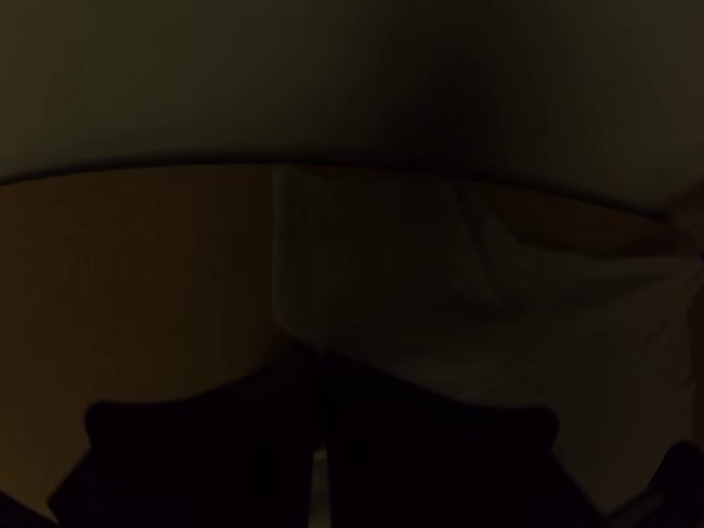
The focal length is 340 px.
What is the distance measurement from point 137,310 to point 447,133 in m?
0.263

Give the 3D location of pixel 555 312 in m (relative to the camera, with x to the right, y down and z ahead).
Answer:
(0.158, 0.036, 0.224)

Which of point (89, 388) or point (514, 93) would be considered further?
point (514, 93)

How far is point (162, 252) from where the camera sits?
0.194 m

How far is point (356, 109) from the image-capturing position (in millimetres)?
224

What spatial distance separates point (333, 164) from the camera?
27.9cm

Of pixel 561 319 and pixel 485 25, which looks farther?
pixel 561 319

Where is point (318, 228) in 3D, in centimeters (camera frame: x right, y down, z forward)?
(-2.0, -2.1, 19.9)

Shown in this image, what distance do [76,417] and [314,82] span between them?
0.260m

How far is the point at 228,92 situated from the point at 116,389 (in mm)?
199

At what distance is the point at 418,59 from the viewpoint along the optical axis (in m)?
0.187

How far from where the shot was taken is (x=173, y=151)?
22.4 centimetres

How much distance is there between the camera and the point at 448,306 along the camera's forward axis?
198mm

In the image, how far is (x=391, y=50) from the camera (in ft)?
0.587

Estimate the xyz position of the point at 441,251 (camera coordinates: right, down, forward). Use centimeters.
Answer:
(5.8, -0.8, 21.3)

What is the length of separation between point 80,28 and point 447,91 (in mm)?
246

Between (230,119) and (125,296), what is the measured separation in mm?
140

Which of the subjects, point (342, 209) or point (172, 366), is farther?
point (342, 209)

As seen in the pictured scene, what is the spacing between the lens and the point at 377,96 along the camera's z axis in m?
0.215

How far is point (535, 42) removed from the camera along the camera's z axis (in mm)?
169

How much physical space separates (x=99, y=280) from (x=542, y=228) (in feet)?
1.136
